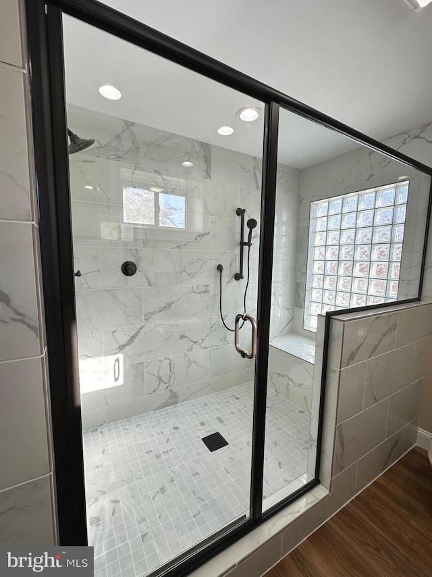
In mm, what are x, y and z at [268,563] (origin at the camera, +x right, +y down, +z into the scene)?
(241, 1266, 1117)

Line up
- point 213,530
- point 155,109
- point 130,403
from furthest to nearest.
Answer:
point 130,403 > point 155,109 > point 213,530

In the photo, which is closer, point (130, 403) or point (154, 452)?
point (154, 452)

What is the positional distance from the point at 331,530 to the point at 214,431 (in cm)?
89

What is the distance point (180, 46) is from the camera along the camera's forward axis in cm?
75

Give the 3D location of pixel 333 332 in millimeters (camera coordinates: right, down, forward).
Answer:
(619, 232, 1271)

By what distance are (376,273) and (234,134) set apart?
1458 mm

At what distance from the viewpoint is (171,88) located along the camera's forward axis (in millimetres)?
1349

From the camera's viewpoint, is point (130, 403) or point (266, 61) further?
point (130, 403)

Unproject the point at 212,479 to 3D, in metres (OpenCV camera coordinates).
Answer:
(-0.02, 1.18, 1.49)

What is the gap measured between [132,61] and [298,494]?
2.32 metres

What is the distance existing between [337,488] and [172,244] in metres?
1.96

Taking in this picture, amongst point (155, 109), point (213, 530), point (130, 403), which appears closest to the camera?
point (213, 530)

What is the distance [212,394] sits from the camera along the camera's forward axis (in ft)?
7.71

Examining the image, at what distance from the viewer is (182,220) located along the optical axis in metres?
2.05

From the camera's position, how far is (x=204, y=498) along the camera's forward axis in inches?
54.1

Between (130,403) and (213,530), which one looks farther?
(130,403)

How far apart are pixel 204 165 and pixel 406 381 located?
2248 mm

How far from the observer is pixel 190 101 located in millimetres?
1476

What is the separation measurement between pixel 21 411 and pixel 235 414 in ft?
5.95

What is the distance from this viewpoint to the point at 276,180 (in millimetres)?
1057

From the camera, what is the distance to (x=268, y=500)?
49.2 inches

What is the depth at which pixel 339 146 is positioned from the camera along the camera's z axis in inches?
60.1
